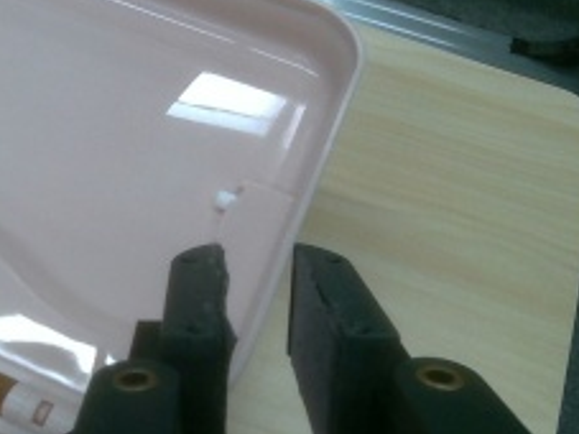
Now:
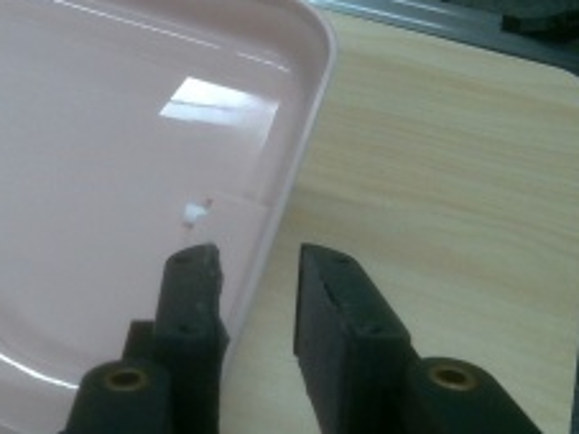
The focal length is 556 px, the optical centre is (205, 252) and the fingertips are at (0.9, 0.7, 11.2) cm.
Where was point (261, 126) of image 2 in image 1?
[289, 124]
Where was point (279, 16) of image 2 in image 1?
[311, 24]
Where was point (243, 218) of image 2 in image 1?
[272, 208]
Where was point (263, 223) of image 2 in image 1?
[289, 210]
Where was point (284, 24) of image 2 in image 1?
[316, 31]
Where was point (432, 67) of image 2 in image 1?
[445, 80]
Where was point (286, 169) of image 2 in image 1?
[313, 165]
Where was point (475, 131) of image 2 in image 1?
[483, 143]
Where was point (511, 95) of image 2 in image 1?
[519, 112]
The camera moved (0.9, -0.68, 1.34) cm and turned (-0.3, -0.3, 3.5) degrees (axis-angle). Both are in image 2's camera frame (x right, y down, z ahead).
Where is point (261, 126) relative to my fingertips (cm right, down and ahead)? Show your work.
Same point in image 1: (289, 124)
Lens distortion: small
With the camera's turn undone = (289, 124) rotated by (0.3, 0.3, -3.5) degrees = (284, 116)
Parallax in x = 284 - 261 = 23 px
Pixels from centre = 284 - 205 = 79 px
Depth = (focal length * move right - pixels from centre * move ahead) / parallax = (556 * 0.9 - 79 * 1.34) / 23 = (500.4 - 105.86) / 23 = 394.54 / 23 = 17.2 cm
Right of the camera = (x - centre x) * depth / focal length = (261 - 205) * 17.2 / 556 = 1.7 cm
Down from the camera = (y - centre y) * depth / focal length = (126 - 252) * 17.2 / 556 = -3.9 cm
Offset = (right, down, depth) - fingertips = (1.7, -3.9, 17.2) - (0.9, 0.7, 11.2) = (0.8, -4.6, 6.0) cm
If I closed now, would that point be between the fingertips? no
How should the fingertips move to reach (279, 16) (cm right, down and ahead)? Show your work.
Same point in image 1: (311, 24)
Lens distortion: small
With the camera's turn undone = (311, 24) rotated by (0.3, 0.3, -3.5) degrees = (300, 14)
Parallax in x = 300 - 279 = 21 px
Pixels from centre = 300 - 205 = 95 px
Depth = (focal length * move right - pixels from centre * move ahead) / parallax = (556 * 0.9 - 95 * 1.34) / 21 = (500.4 - 127.3) / 21 = 373.1 / 21 = 17.8 cm
Right of the camera = (x - centre x) * depth / focal length = (279 - 205) * 17.8 / 556 = 2.4 cm
Down from the camera = (y - centre y) * depth / focal length = (16 - 252) * 17.8 / 556 = -7.6 cm
Offset = (right, down, depth) - fingertips = (2.4, -7.6, 17.8) - (0.9, 0.7, 11.2) = (1.5, -8.3, 6.6) cm
If I closed now, would that point be between the fingertips? no
